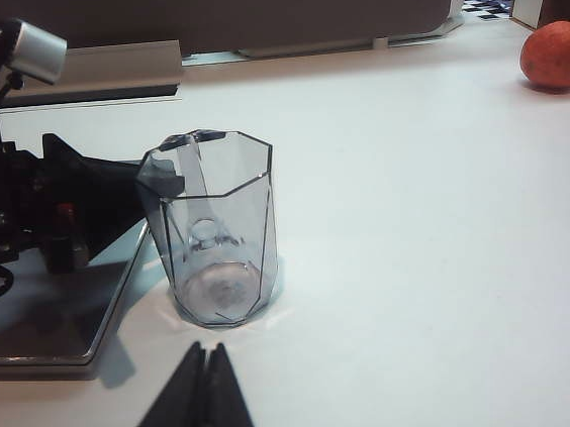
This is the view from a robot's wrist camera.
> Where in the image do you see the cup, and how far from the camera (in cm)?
(220, 235), 24.3 centimetres
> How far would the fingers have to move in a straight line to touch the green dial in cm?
This photo doesn't show any green dial.
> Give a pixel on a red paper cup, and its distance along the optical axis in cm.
I'd need a view that shows the red paper cup, and this one doesn't.
